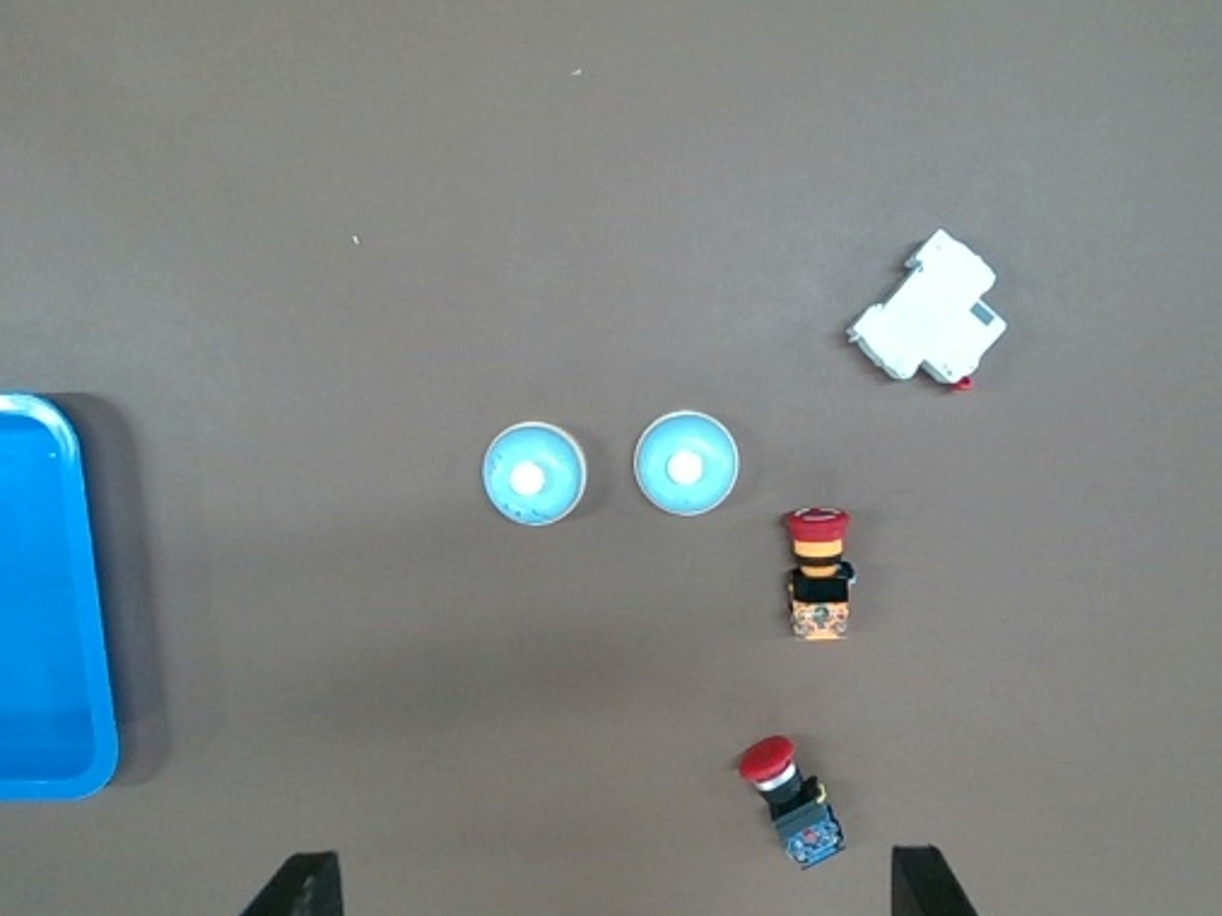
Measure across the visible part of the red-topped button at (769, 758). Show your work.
Actual span ≈ 3.6 cm
Edge pixels: (740, 773), (792, 747)
Span in pixels = sqrt((792 - 740)^2 + (773 - 747)^2) = 58 px
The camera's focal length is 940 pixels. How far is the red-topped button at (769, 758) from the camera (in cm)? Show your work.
Depth = focal length * actual span / span in pixels = 940 * 3.6 / 58 = 58.3 cm
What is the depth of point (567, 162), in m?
0.557
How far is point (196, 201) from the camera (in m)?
0.570
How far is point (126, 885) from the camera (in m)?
0.647
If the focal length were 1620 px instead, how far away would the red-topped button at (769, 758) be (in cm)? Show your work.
Depth = focal length * actual span / span in pixels = 1620 * 3.6 / 58 = 100.6 cm
